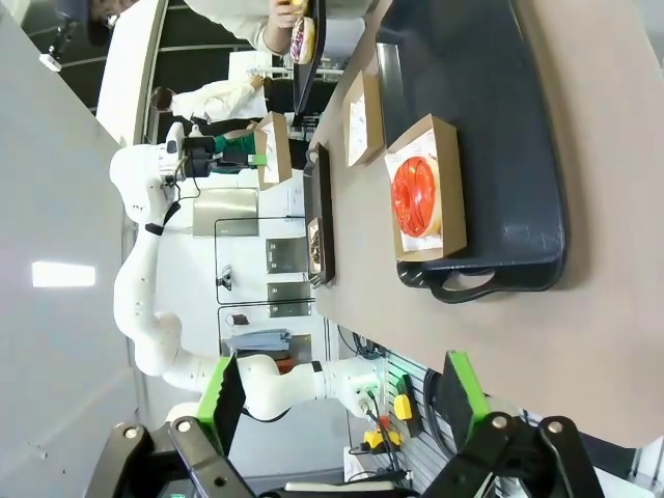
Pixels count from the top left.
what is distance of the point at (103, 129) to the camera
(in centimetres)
300.0 centimetres or so.
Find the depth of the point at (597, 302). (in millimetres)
Estimated at 207 millimetres.
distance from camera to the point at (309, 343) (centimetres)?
Approximately 437.2 centimetres.
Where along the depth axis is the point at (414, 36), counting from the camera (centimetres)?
That's 43.1 centimetres.
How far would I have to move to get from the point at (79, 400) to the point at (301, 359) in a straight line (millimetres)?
I'd say 2575 millimetres.
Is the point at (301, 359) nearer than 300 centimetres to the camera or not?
No
